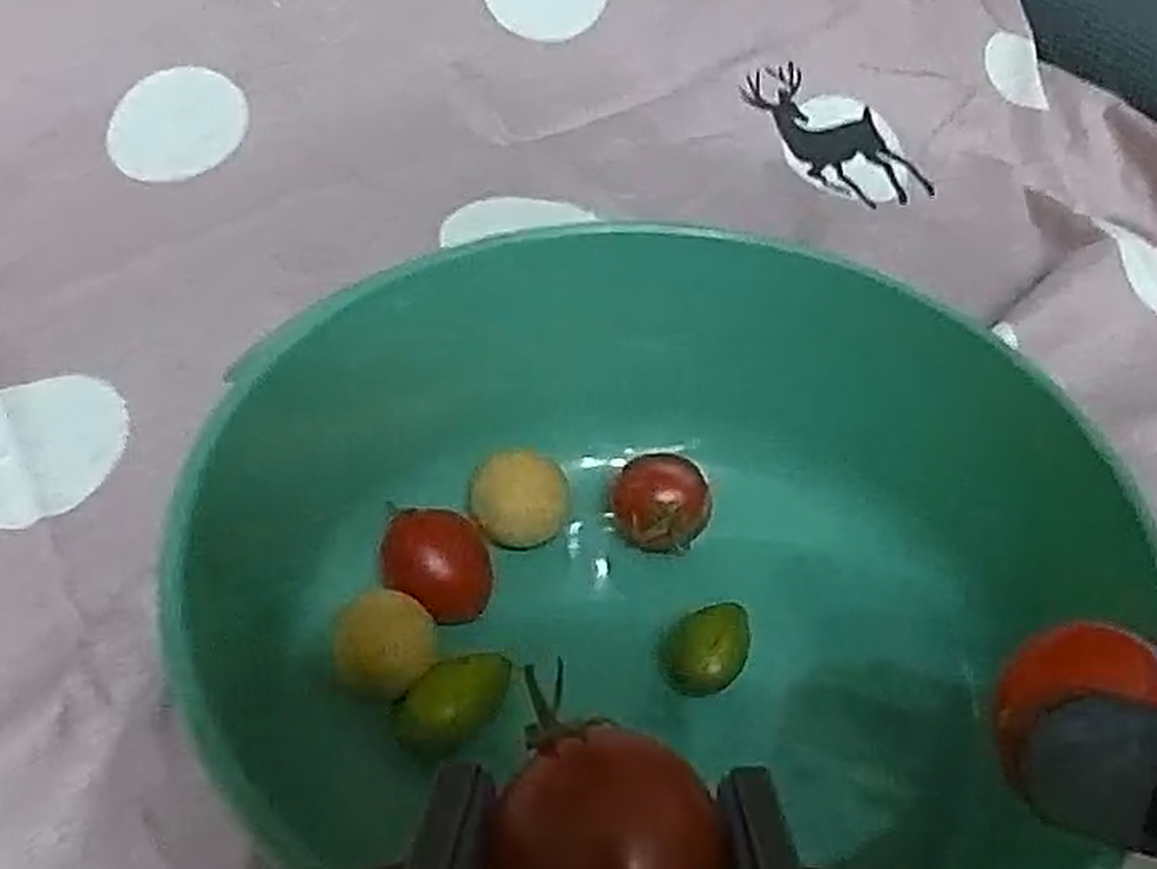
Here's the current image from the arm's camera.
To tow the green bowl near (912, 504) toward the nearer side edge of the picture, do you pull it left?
No
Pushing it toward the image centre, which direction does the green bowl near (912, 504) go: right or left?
Left
